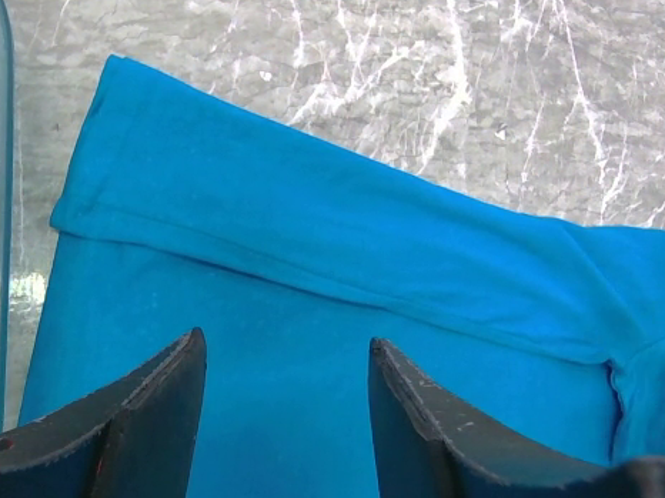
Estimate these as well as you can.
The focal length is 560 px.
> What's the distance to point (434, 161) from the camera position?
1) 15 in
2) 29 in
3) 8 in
1
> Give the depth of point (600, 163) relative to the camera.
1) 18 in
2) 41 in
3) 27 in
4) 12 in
1
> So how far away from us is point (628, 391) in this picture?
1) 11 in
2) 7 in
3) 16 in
3
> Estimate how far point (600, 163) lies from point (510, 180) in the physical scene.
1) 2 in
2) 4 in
2
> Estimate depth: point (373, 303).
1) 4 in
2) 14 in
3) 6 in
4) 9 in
2
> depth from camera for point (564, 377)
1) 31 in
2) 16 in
2
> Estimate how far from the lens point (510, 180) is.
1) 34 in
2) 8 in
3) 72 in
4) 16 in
4
